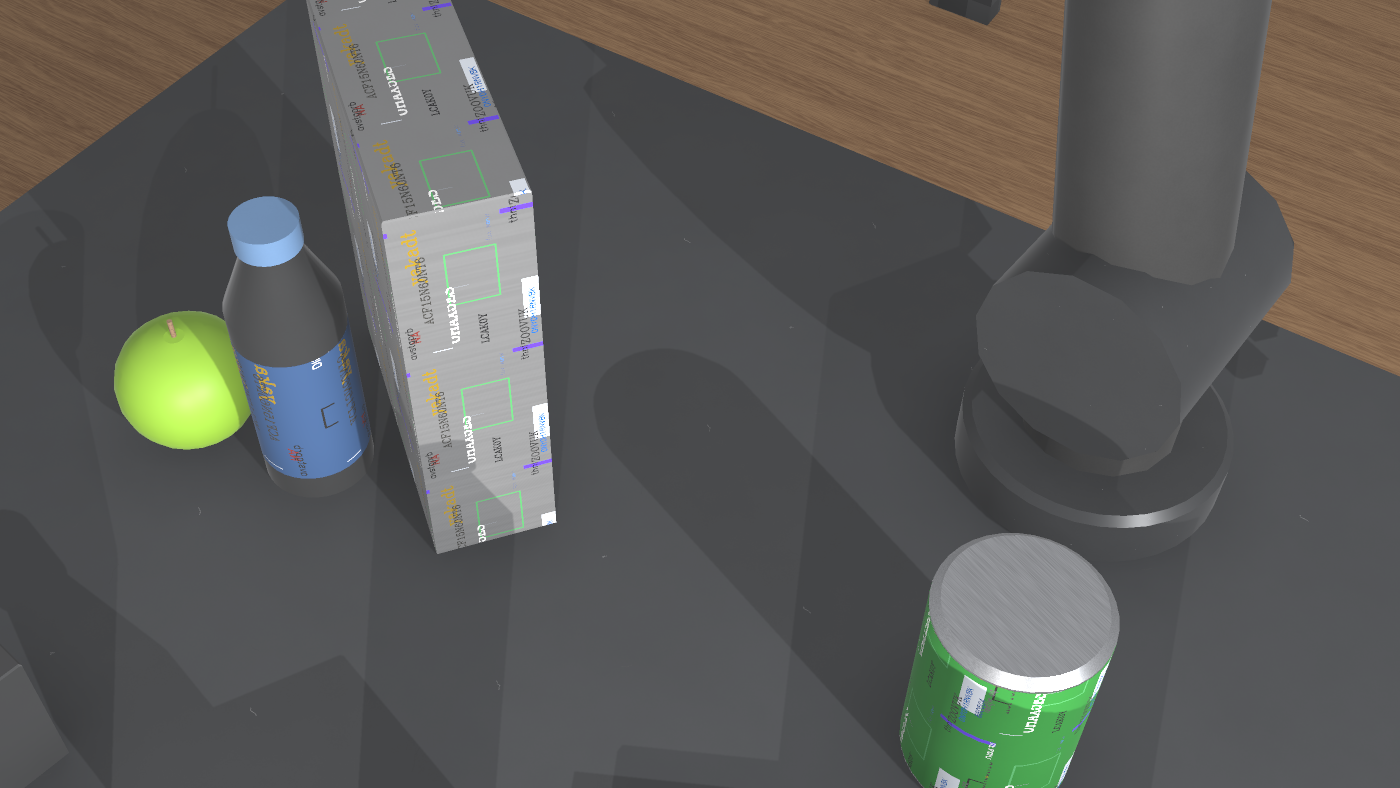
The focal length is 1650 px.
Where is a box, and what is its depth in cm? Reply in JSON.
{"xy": [442, 261], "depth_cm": 64.6}
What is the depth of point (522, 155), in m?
0.972
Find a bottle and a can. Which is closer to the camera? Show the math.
Bottle: pixel (295, 353), depth ≈ 72.7 cm
Can: pixel (1006, 664), depth ≈ 62.1 cm
Compare the depths: 62.1 < 72.7
Answer: can
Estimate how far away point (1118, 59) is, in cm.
62.3
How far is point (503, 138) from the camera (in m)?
0.654
